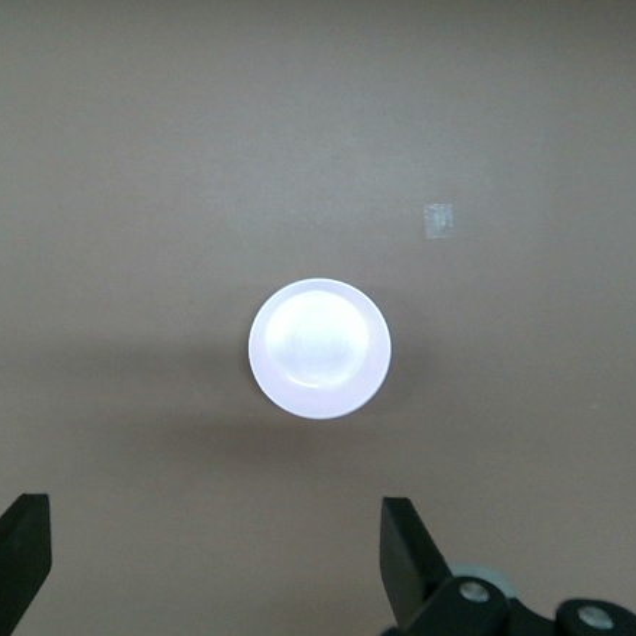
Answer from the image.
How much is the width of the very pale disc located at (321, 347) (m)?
0.122 metres
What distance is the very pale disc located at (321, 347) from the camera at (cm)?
51.4 centimetres
